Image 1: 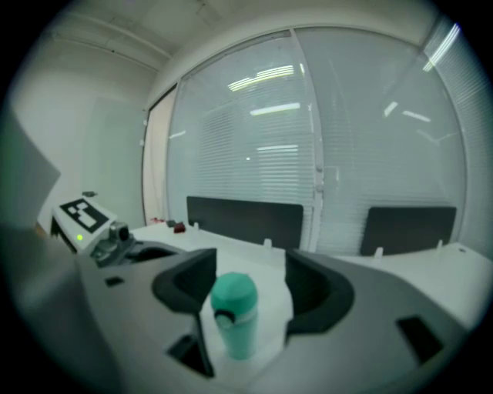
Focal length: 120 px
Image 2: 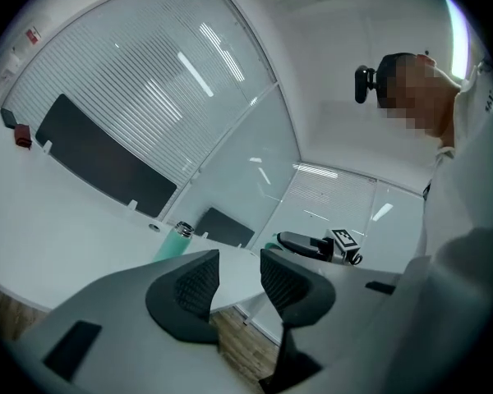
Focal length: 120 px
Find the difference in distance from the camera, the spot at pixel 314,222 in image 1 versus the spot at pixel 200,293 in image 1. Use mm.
436 mm
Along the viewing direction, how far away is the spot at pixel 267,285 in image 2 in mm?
88 mm
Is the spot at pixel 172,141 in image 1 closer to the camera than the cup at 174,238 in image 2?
Nope
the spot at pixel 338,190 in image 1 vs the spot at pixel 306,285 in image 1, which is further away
The spot at pixel 338,190 in image 1
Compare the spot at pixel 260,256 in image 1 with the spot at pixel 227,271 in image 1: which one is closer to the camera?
The spot at pixel 227,271 in image 1
